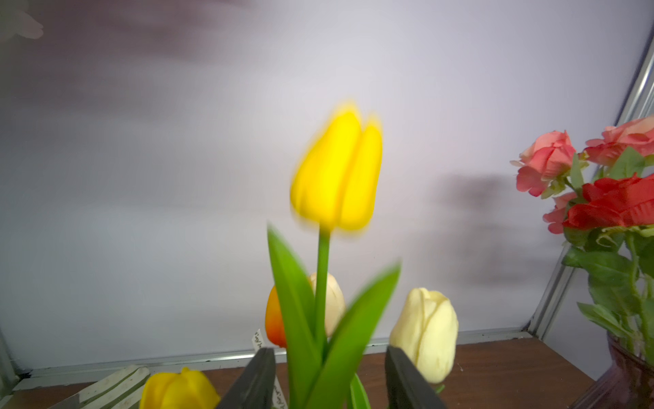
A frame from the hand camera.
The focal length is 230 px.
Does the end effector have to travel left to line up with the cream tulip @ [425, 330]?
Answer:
no
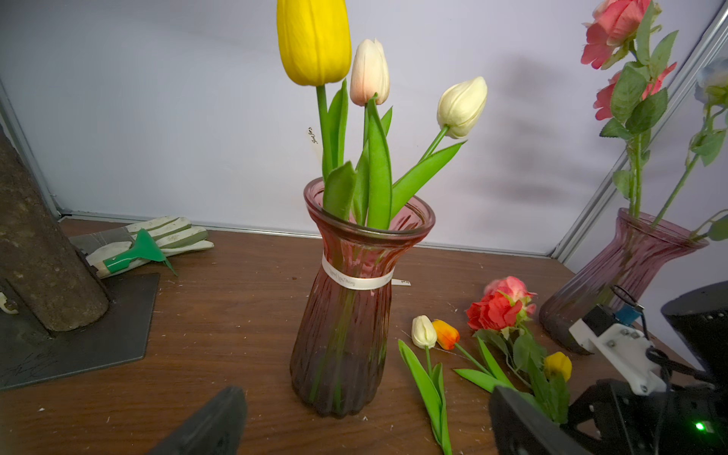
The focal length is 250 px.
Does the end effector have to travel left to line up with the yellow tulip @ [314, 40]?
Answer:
yes
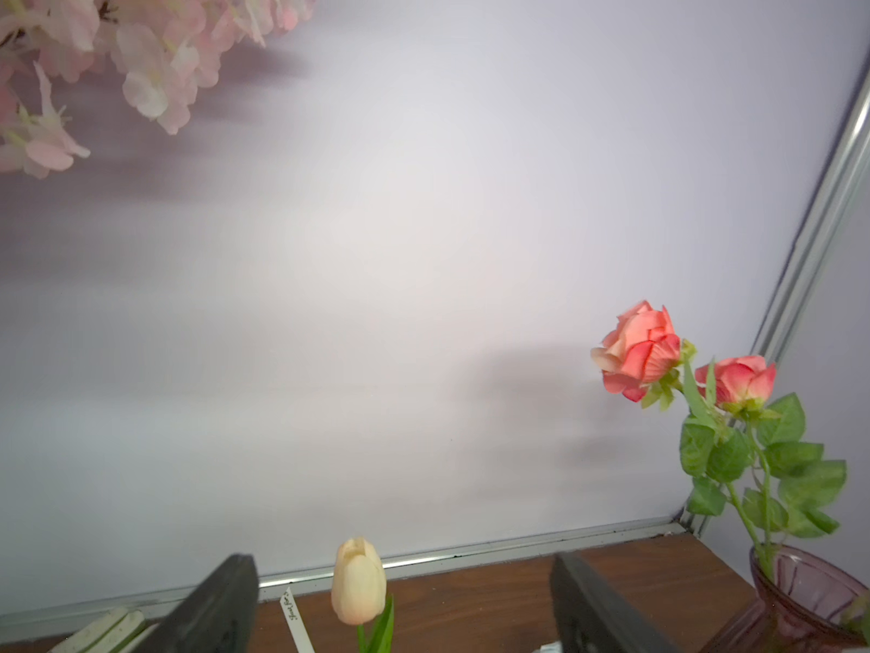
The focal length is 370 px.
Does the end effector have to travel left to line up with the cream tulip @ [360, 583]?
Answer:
yes
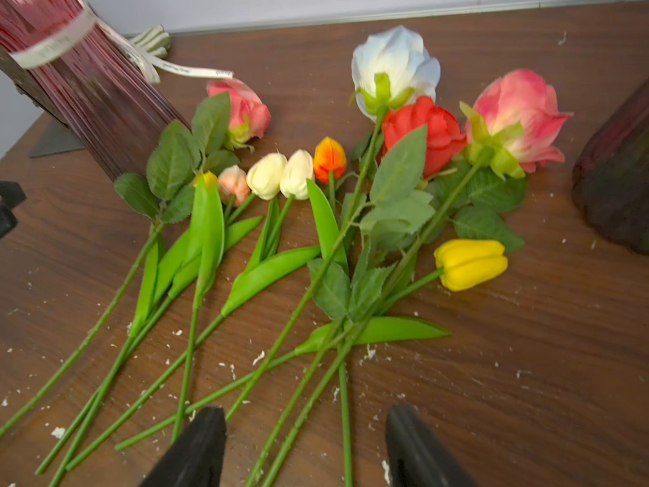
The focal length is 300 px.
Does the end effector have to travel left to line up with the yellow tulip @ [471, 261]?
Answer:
no
